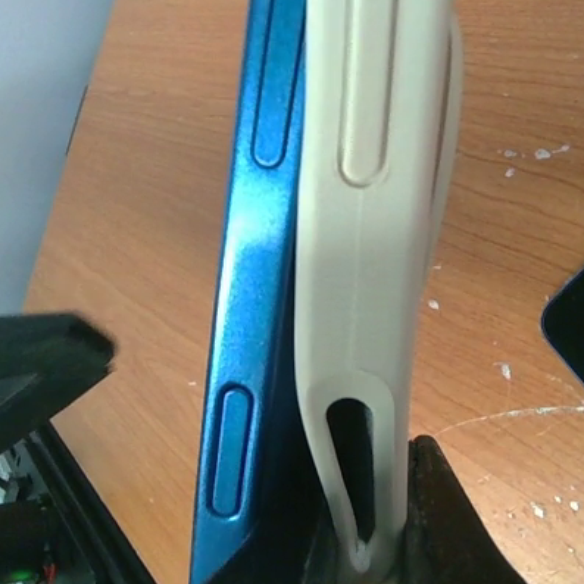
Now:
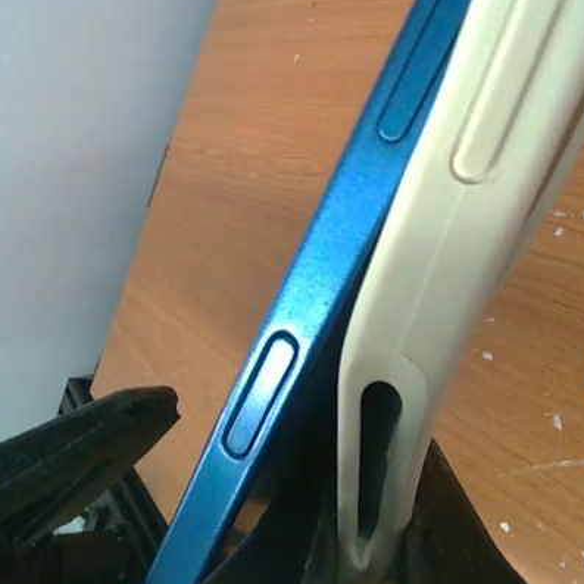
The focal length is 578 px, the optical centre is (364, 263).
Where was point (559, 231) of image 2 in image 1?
[510, 172]
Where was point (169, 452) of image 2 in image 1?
[96, 416]
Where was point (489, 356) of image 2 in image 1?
[435, 305]
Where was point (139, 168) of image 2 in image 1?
[54, 112]
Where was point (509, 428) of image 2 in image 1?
[456, 379]
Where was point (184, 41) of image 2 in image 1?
out of view
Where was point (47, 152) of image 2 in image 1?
out of view
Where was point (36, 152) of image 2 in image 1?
out of view
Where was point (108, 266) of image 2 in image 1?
[23, 221]
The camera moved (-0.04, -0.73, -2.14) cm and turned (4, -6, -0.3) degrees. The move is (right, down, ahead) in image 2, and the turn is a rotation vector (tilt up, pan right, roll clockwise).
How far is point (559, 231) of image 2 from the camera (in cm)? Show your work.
In image 1: (510, 172)
Lens distortion: small
With the camera's turn undone = (510, 172) rotated by (-4, 6, 0.3) degrees = (575, 212)
Parallax in y = 212 - 231 = -19 px
Pixels from centre = 212 - 263 = -51 px
Depth = (focal length · move down - pixels from centre · move ahead) / parallax = (578 · (-0.73) - (-51) · (-2.14)) / (-19) = (-421.94 - 109.14) / (-19) = -531.08 / (-19) = 28.0 cm
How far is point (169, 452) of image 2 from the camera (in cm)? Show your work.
In image 1: (96, 416)
Lens distortion: small
With the camera's turn undone = (96, 416) rotated by (-4, 6, 0.3) degrees = (161, 451)
Parallax in x = 161 - 169 = -8 px, too small to triangulate
Depth ≈ 51.4 cm
